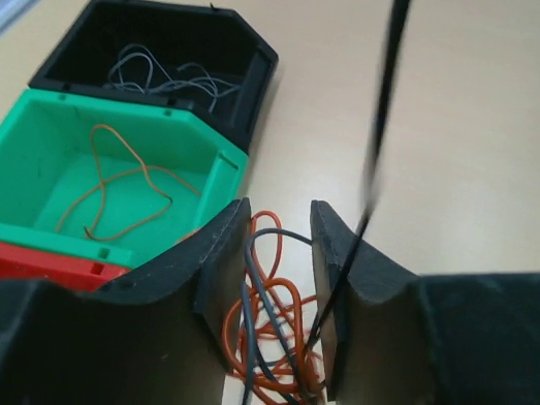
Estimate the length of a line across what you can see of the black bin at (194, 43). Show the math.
Physical span ≈ 18.1 cm
Opposite edges: (69, 29), (265, 89)
Apparent span = sqrt((265 - 69)^2 + (89 - 29)^2) = 205 px
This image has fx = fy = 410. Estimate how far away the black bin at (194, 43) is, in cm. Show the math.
Depth = focal length * physical span / apparent span = 410 * 18.1 / 205 = 36.2 cm
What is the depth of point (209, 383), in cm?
7.9
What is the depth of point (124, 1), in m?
0.382
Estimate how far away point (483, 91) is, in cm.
41.7
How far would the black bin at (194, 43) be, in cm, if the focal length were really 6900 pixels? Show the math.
Depth = focal length * physical span / apparent span = 6900 * 18.1 / 205 = 609.2 cm
